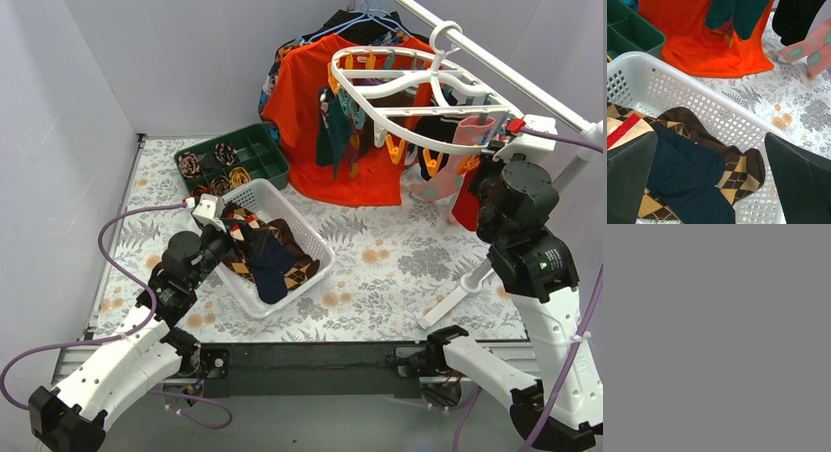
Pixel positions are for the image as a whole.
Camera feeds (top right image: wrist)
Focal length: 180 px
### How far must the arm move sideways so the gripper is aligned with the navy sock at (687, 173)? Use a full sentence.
With respect to the gripper tips, the lateral displacement of the navy sock at (687, 173) is 3.8 cm to the left.

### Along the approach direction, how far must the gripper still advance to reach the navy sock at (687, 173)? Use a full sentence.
For the fingertips to be even with the navy sock at (687, 173), the arm must advance 3.7 cm.

